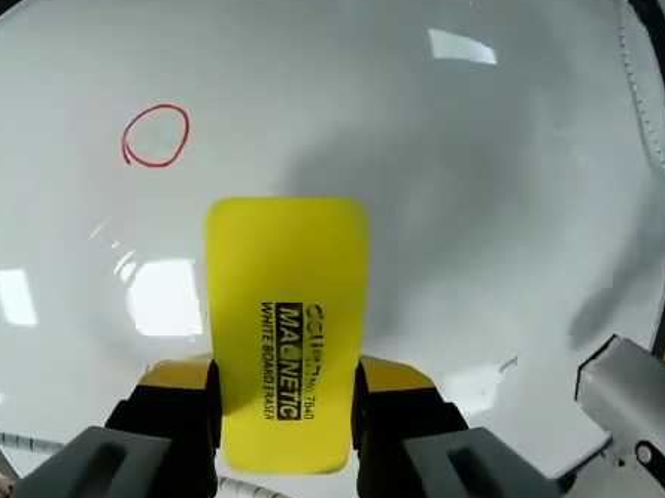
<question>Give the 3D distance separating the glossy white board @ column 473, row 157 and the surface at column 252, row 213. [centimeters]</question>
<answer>Approximately 13.2 cm.</answer>
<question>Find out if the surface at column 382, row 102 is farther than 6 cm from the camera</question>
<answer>Yes</answer>
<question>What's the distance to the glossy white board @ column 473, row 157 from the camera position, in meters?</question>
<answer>Maybe 0.158 m.</answer>
